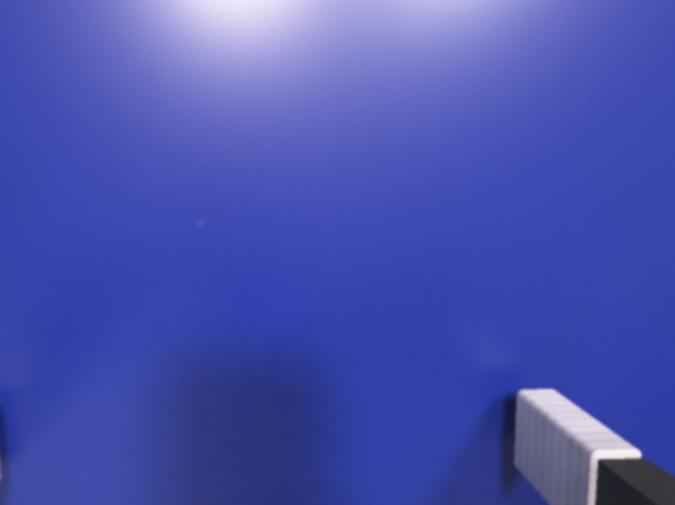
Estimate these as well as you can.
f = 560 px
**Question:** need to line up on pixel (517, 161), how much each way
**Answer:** 2.1 in right; 2.2 in up.

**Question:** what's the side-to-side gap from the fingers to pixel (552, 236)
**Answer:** 2.5 in right.

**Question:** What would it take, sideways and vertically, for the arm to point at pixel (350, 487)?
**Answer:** 0.8 in right; 0.6 in down.

